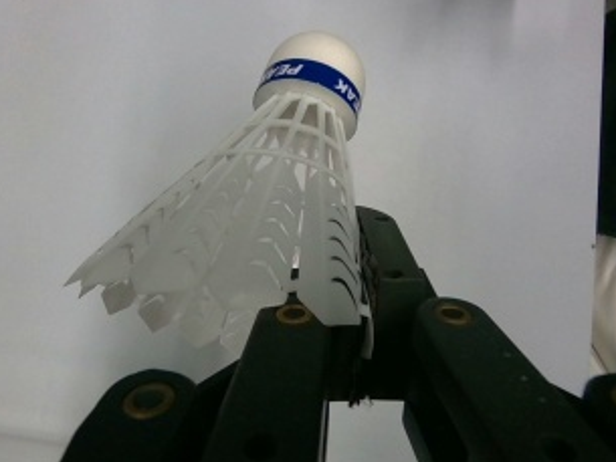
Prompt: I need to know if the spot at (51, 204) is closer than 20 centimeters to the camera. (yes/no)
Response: No

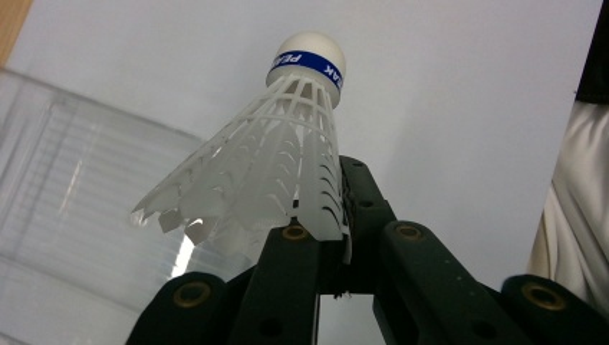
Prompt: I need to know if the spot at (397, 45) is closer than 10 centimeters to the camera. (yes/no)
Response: No

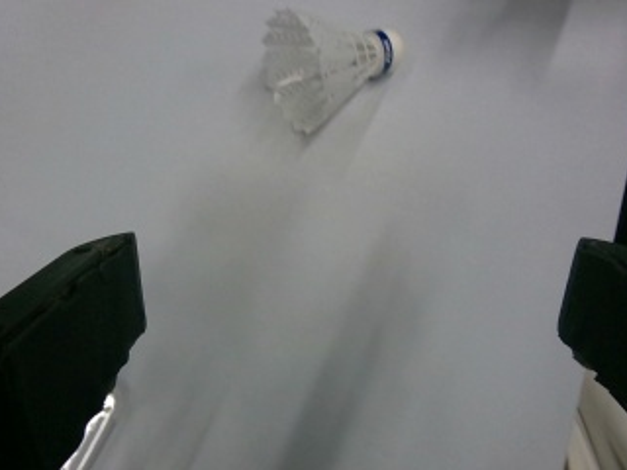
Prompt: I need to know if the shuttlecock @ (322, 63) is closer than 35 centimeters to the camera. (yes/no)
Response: Yes

